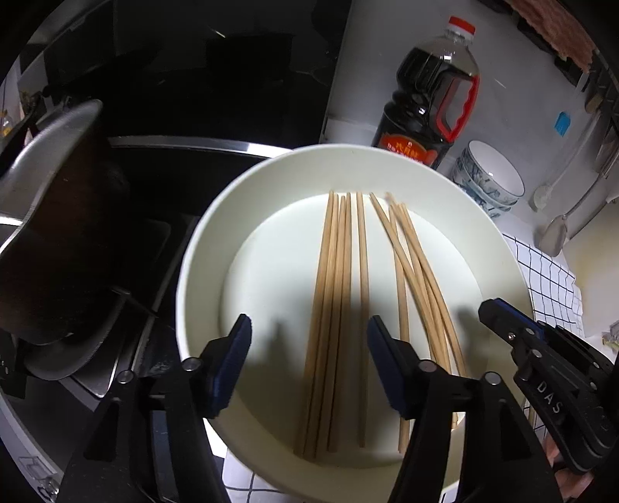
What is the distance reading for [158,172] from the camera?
26.5 cm

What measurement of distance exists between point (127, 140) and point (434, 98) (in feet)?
1.566

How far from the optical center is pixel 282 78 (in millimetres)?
217

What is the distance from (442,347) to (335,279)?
0.113 m

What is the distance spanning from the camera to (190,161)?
0.924 ft

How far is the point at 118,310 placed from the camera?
12.6 centimetres

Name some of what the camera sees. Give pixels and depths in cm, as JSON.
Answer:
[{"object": "white plate", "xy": [201, 247], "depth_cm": 13.5}, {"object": "chopsticks", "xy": [341, 309], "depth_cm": 17.9}]

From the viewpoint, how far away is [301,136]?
0.282 meters

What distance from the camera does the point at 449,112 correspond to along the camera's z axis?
26.8cm

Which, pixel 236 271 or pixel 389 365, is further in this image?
pixel 236 271

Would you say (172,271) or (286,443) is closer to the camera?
(286,443)

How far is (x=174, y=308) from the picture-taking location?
0.179 metres

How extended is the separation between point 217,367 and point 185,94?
34.1cm

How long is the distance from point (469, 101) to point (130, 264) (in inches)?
15.66

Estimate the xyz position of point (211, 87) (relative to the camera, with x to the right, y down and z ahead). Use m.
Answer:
(-0.127, -0.222, 0.229)

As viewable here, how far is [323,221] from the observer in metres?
0.223

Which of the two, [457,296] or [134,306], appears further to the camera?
[457,296]

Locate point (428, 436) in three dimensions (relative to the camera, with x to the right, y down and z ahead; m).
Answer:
(0.031, 0.046, 0.043)
